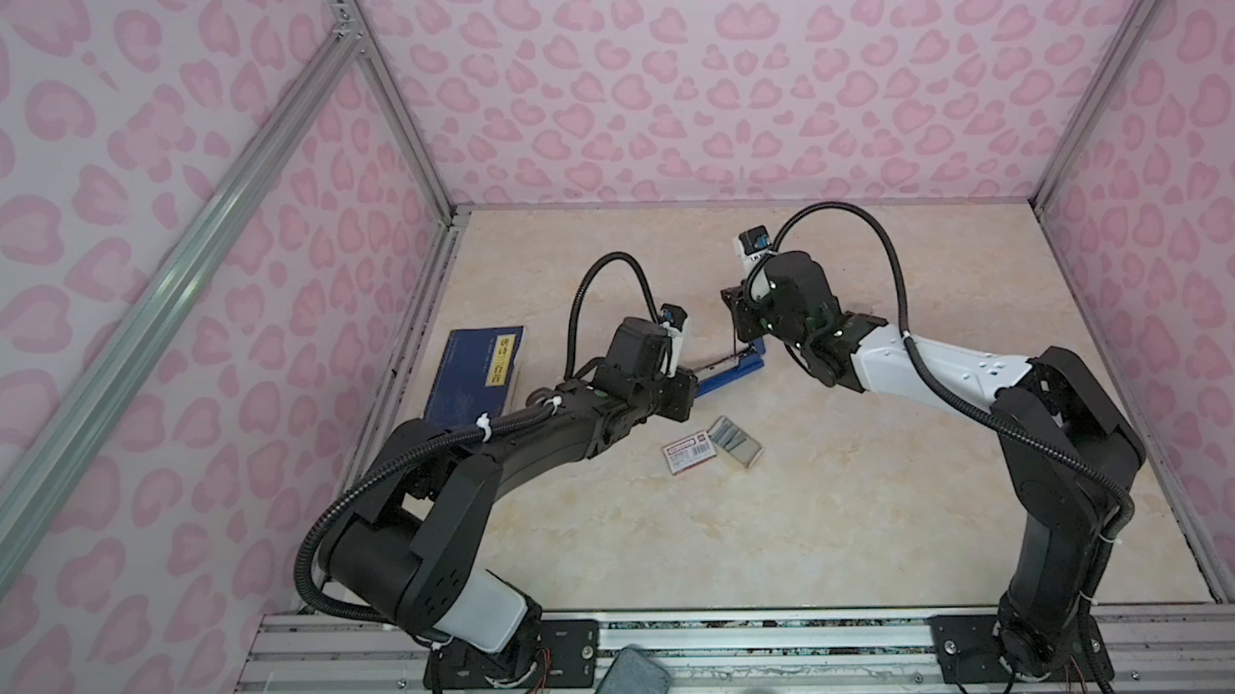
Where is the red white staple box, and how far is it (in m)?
(683, 455), 0.899 m
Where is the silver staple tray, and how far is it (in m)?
(724, 431), 0.927 m
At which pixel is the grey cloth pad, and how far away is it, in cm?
(632, 676), 70.5 cm
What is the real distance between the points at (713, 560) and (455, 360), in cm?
50.7
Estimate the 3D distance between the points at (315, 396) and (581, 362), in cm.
44.1
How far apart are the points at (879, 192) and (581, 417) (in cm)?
83.7
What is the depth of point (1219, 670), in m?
0.739
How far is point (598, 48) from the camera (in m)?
1.009
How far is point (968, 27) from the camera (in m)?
0.987
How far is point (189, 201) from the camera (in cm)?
67.9
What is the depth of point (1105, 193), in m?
1.098
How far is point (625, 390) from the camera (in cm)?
71.4
